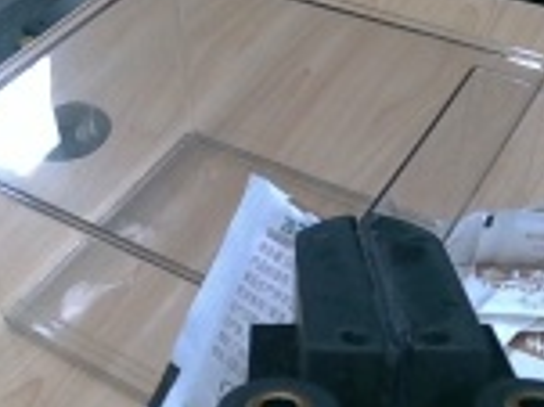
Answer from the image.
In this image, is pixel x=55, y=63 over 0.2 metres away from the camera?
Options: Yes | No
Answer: Yes
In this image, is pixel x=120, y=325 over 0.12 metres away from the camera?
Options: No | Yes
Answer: Yes
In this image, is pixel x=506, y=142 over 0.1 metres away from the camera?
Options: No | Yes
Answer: Yes
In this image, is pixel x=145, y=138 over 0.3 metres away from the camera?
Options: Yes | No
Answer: Yes
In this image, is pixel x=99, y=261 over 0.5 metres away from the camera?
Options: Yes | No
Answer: No
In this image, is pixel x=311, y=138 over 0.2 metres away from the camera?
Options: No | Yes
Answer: Yes
